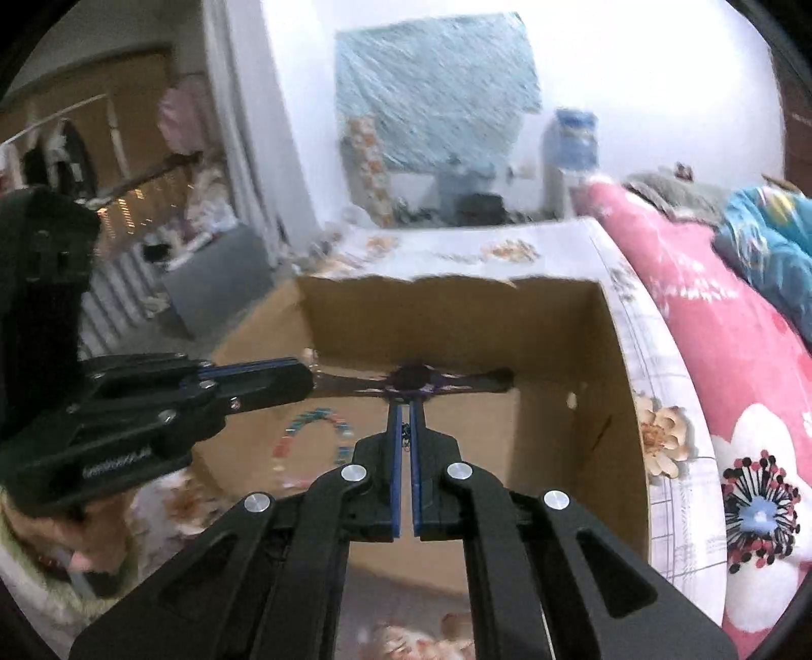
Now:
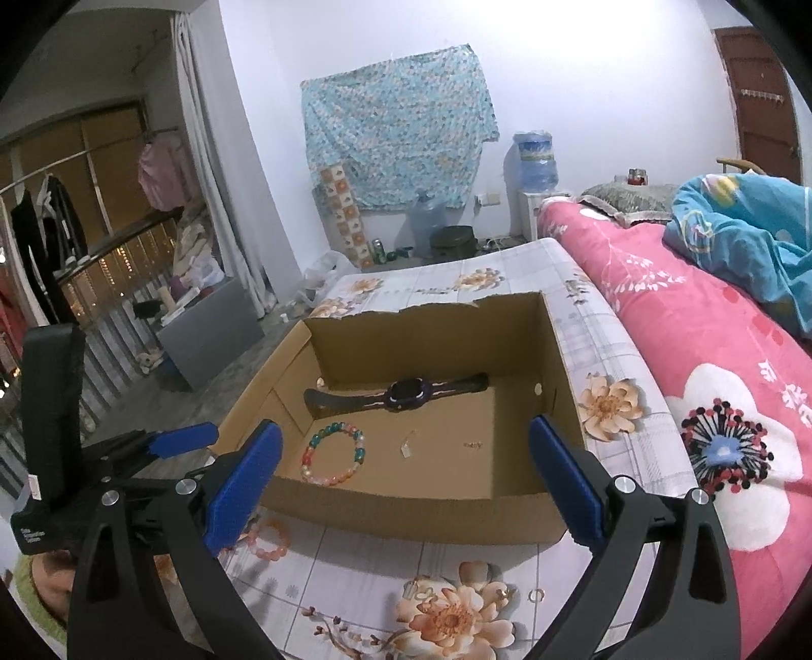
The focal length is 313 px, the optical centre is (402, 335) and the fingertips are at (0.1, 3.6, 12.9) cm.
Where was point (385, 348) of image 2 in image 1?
[390, 323]
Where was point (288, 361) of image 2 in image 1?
[272, 323]
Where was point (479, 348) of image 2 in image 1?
[510, 339]
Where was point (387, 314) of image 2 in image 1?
[397, 281]
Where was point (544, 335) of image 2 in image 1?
[596, 336]
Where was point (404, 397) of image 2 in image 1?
[406, 388]
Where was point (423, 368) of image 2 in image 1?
[435, 354]
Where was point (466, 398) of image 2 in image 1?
[483, 399]
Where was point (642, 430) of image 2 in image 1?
[686, 477]
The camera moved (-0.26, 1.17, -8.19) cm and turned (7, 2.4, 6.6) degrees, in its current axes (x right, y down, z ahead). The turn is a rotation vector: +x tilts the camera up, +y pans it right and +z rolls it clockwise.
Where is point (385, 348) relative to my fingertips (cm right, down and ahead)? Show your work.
In image 1: (390, 323)
Lens distortion: small
With the camera's turn undone = (390, 323) rotated by (-7, -2.4, -6.6) degrees = (378, 363)
Parallax in y = 363 - 348 = 15 px
Pixels from centre = 363 - 335 = 28 px
Depth = (focal length * move down - pixels from centre * move ahead) / parallax = (313 * 1.17 - 28 * (-8.19)) / 15 = (366.21 - (-229.32)) / 15 = 595.53 / 15 = 39.7 cm
Right of the camera = (x - centre x) * depth / focal length = (385 - 402) * 39.7 / 313 = -2.2 cm
Down from the camera = (y - centre y) * depth / focal length = (348 - 335) * 39.7 / 313 = 1.6 cm
From the fingertips = (right, down, depth) - fingertips = (-2.2, 1.6, 39.7) - (0.1, 3.6, 12.9) = (-2.3, -2.0, 26.8) cm
Would the fingertips close on that exact spot? no
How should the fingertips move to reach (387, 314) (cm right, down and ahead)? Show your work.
In image 1: (397, 281)
Lens distortion: small
With the camera's turn undone = (397, 281) rotated by (-7, -2.4, -6.6) degrees = (380, 321)
Parallax in x = 380 - 387 = -7 px, too small to triangulate
Estimated depth ~ 36.1 cm
Right of the camera = (x - centre x) * depth / focal length = (387 - 402) * 36.1 / 313 = -1.7 cm
Down from the camera = (y - centre y) * depth / focal length = (314 - 335) * 36.1 / 313 = -2.4 cm
From the fingertips = (right, down, depth) - fingertips = (-1.7, -2.4, 36.1) - (0.1, 3.6, 12.9) = (-1.8, -6.0, 23.2) cm
Would the fingertips close on that exact spot? no
